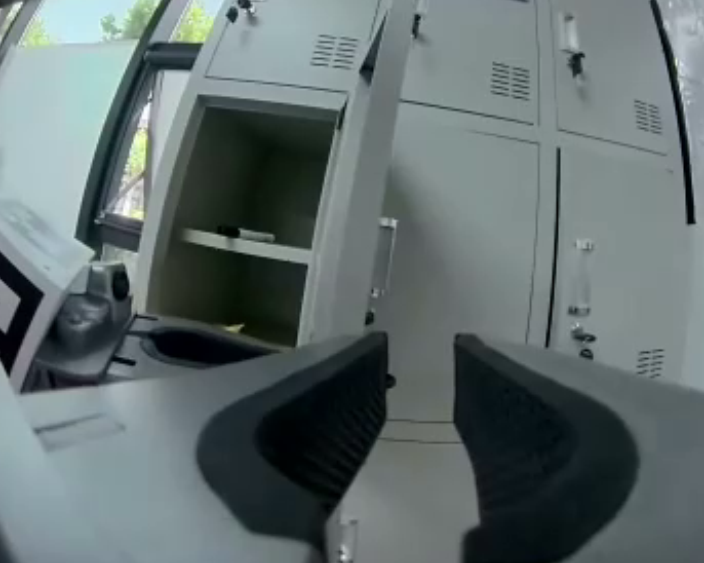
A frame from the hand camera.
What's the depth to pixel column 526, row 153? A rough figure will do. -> roughly 37 cm
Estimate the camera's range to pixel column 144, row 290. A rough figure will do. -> roughly 45 cm
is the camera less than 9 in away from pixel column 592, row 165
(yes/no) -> no
